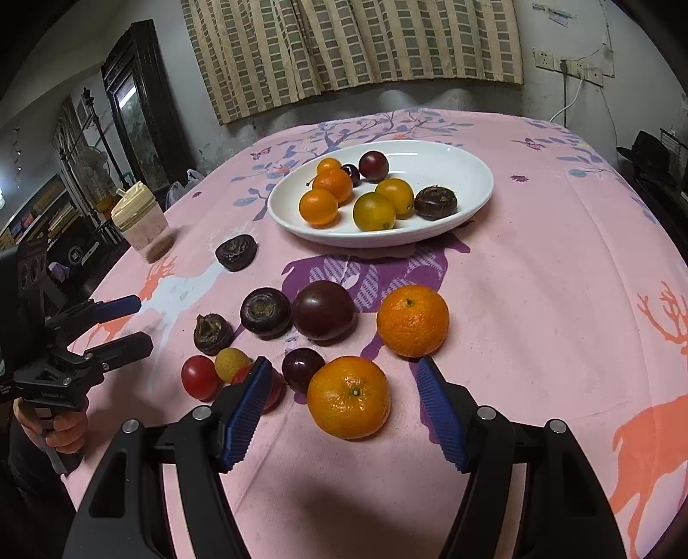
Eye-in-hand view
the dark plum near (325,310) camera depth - 16 centimetres
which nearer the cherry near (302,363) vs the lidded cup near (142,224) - the cherry
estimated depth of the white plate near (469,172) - 27 centimetres
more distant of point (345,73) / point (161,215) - point (345,73)
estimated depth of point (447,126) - 46 centimetres
